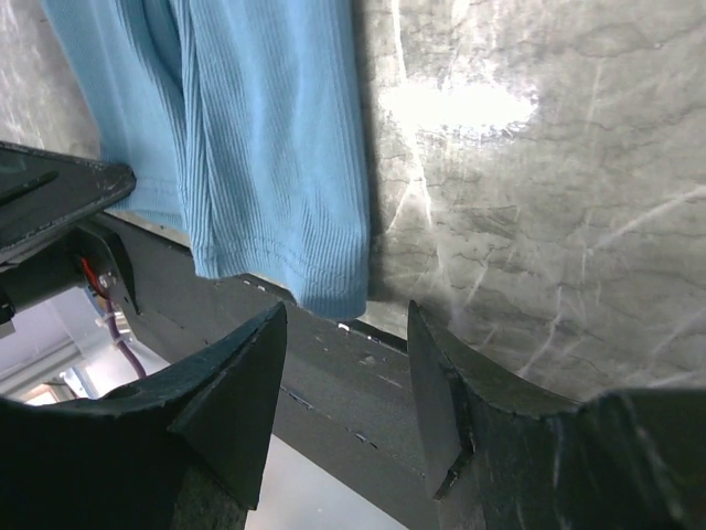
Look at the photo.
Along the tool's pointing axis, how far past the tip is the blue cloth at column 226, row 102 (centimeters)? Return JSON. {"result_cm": 6}
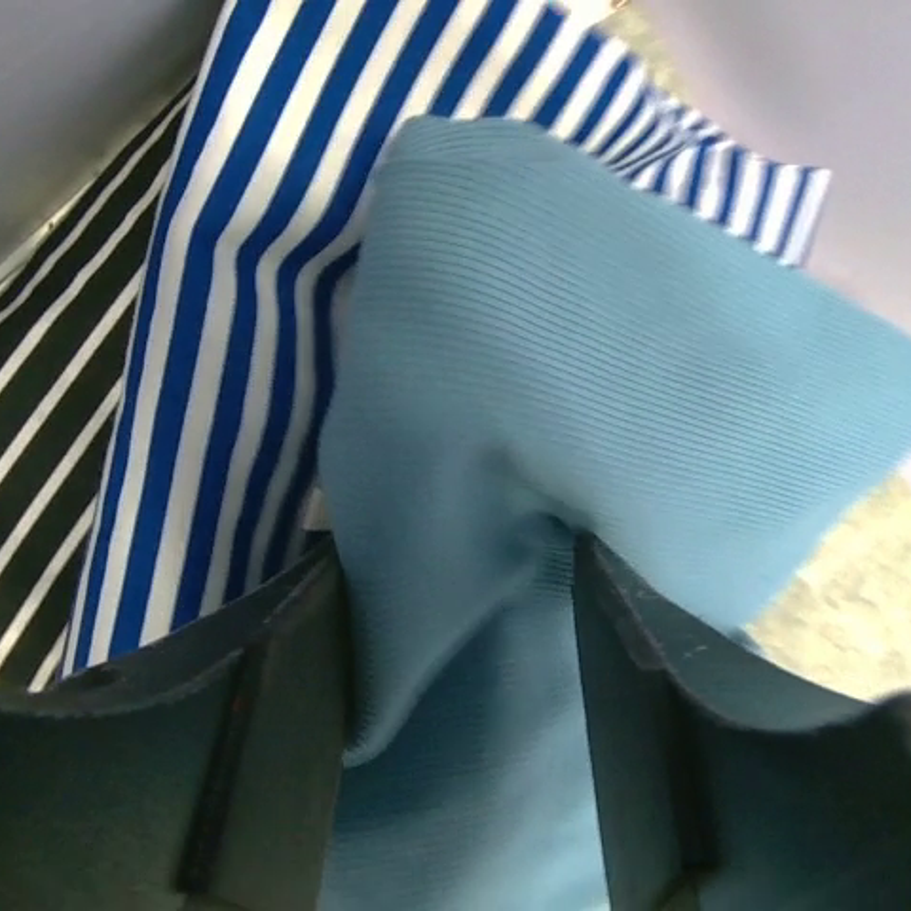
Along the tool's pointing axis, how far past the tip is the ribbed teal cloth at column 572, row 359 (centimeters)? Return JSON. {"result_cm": 2}
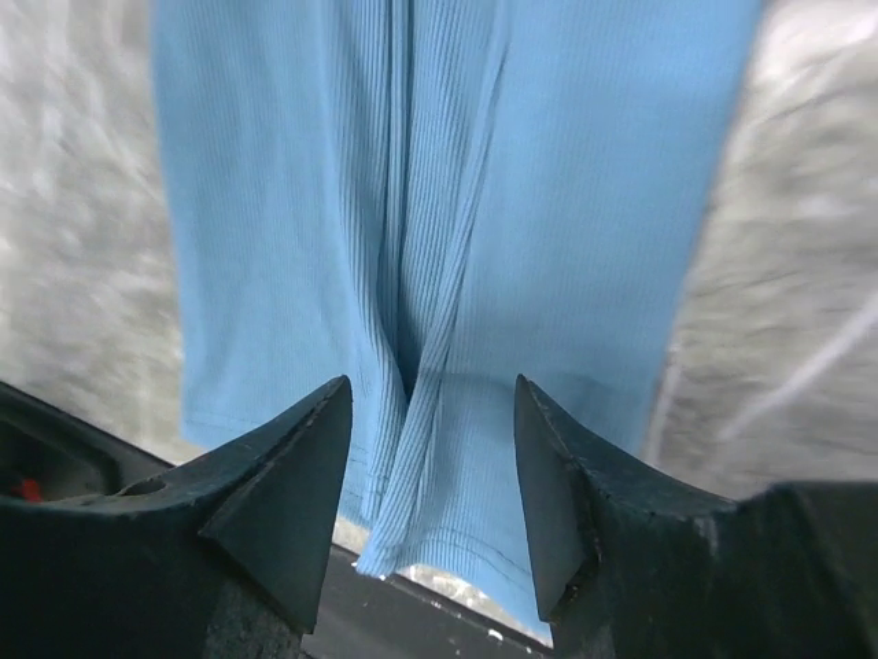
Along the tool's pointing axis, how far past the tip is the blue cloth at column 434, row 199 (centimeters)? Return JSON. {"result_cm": 6}
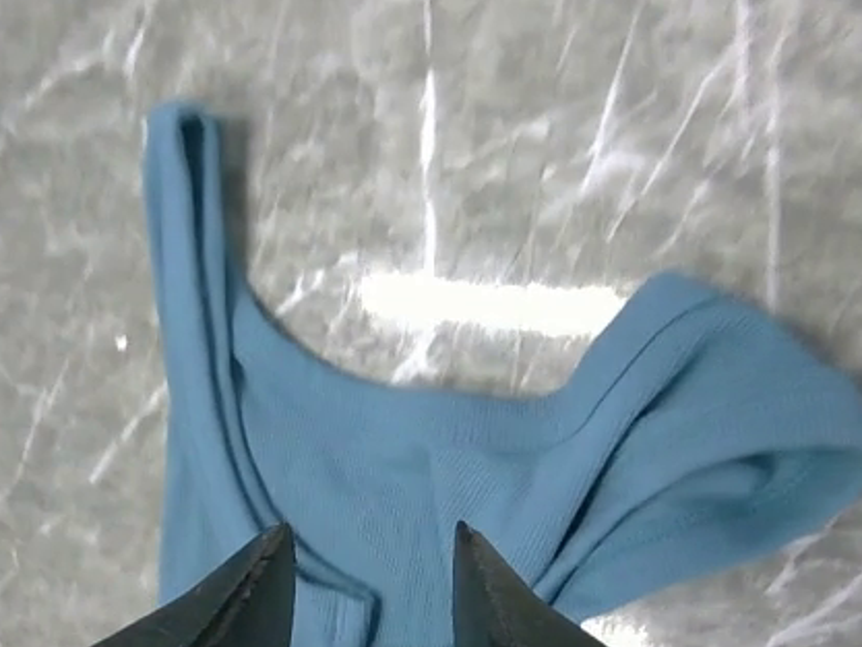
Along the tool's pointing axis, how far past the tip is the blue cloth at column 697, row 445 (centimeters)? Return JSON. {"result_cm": 6}
